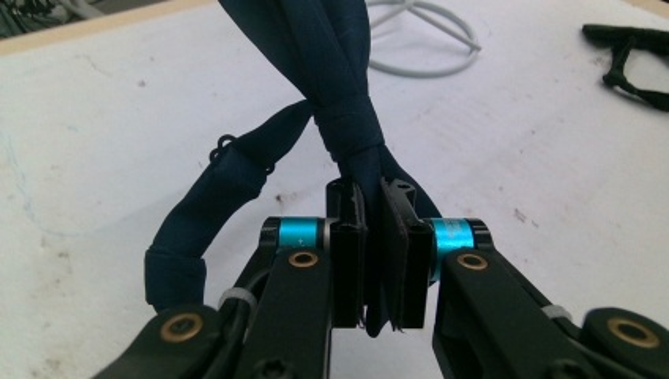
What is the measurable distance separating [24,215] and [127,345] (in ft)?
0.34

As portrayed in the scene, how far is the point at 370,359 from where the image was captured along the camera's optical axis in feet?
0.51

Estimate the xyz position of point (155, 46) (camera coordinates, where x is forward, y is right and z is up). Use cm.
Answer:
(29.3, -15.4, 12.3)

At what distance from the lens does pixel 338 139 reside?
9.0 centimetres

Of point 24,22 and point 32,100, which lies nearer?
point 32,100

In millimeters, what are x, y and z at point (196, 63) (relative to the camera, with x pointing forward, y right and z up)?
(282, -114, 104)

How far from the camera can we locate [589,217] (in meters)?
0.21

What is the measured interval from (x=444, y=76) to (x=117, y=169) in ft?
0.84

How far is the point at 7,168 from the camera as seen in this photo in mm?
207

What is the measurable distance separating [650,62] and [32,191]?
512 millimetres

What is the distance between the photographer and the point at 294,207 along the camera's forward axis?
0.662ft

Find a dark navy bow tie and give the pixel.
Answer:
[341,119]

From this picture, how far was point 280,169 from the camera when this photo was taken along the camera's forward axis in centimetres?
21.9

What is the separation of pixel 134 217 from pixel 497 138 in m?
0.24

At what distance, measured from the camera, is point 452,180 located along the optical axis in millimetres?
222

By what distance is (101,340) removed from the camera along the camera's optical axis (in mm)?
153

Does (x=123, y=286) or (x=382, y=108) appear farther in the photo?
(x=382, y=108)

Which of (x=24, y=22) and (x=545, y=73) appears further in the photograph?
(x=24, y=22)
